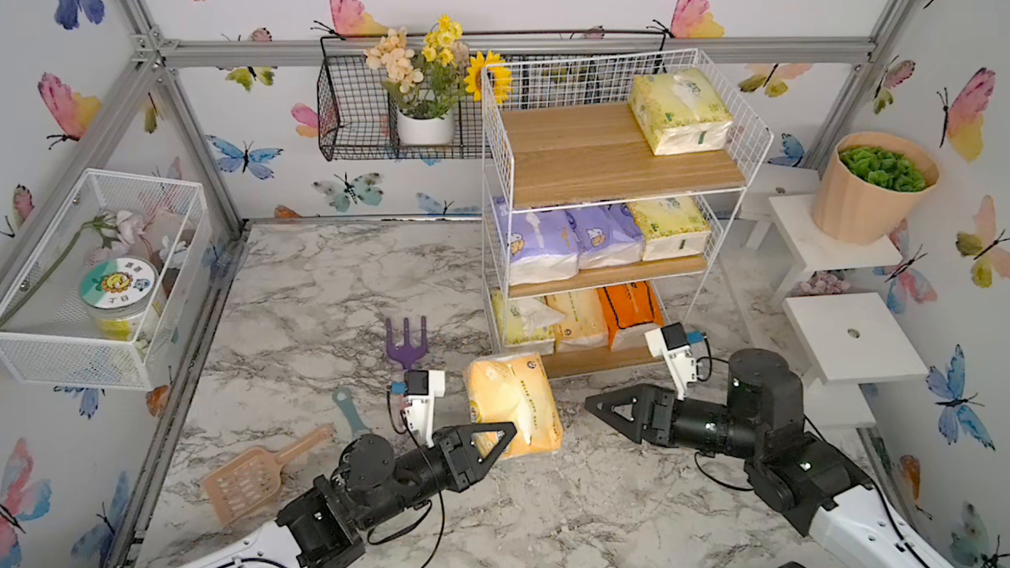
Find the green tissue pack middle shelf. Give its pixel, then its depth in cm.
(679, 228), 80.1 cm
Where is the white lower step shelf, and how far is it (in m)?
(849, 338), 0.863 m
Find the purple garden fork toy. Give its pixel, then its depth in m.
(407, 354), 1.029 m
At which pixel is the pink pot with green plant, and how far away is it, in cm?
(871, 181), 79.3 cm
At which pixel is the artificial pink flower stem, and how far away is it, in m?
(119, 231), 0.765 m
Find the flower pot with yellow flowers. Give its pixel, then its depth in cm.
(422, 80), 86.7 cm
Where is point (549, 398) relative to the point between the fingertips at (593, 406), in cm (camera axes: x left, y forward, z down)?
5.6, -0.7, -1.2
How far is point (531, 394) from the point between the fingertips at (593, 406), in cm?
8.4
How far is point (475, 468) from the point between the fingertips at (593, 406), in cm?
17.1
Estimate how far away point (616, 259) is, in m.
0.811
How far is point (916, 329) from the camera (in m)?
0.889
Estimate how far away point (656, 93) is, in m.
0.747
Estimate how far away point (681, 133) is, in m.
0.707
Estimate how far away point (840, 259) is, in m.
0.868
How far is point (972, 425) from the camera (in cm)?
78.8
